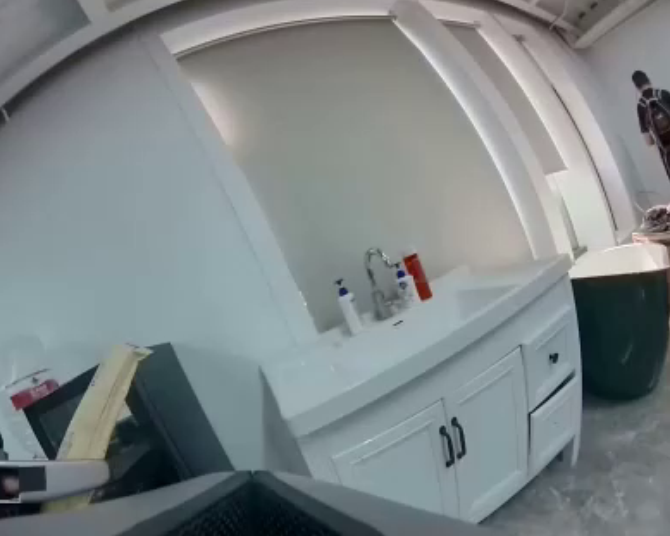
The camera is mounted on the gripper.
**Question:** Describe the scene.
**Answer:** A white vanity with a sink, a curved tap and a few bottles stands against a pale wall under a large mirror or panel. To the right are a dark green tub and a person wearing a backpack, seen from behind. Some dark boxy items and a pale yellow strip are at the lower left.

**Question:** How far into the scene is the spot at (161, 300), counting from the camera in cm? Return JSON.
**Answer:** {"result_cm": 80.9}

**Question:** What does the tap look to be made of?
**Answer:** Shiny metal, perhaps chrome

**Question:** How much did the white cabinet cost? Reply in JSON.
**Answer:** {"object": "white cabinet", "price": null, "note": "can't be told from the photo"}

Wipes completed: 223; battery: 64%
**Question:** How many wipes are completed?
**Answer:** 223 wipes

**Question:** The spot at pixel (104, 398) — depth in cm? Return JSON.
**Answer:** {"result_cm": 14.1}

